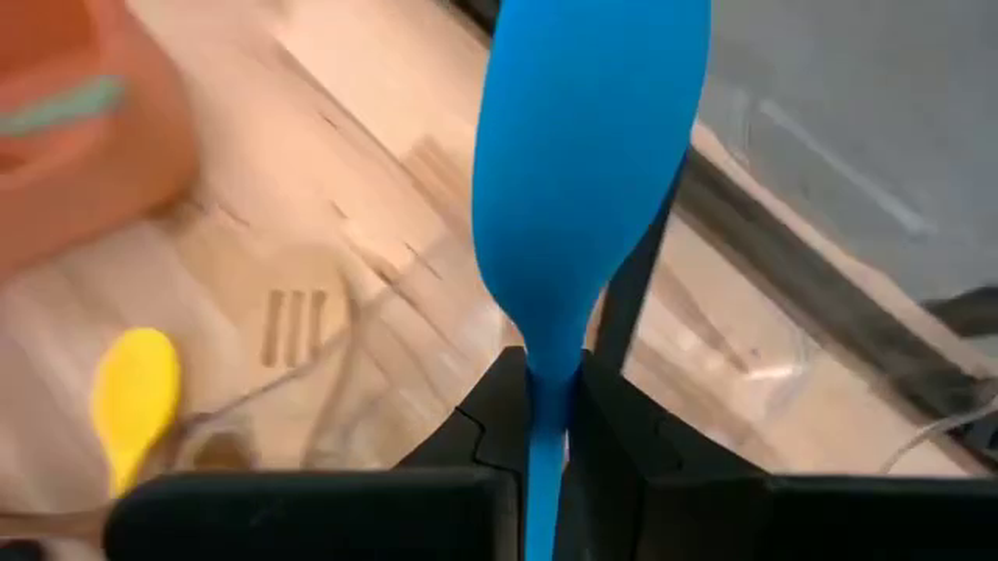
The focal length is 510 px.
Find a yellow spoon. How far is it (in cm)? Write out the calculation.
Location: (136, 388)
Opposite edges: (92, 407), (174, 418)
Size in the image = sqrt((174 - 92)^2 + (418 - 407)^2) = 83 px
Real size: about 4.5 cm
Distance = focal length * real size / size in the image = 510 * 4.5 / 83 = 27.7 cm
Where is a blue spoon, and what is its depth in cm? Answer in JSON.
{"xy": [598, 63], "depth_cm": 7.3}
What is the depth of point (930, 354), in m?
0.242
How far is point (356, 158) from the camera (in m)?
0.300
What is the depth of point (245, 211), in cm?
29.6
